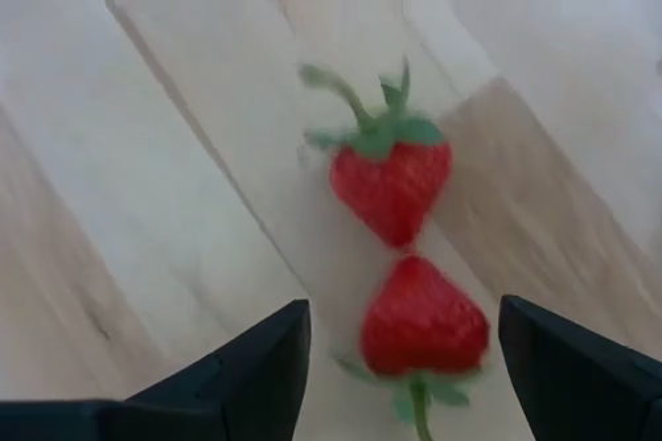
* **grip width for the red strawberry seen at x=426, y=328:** 3 cm
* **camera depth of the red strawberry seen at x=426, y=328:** 10 cm
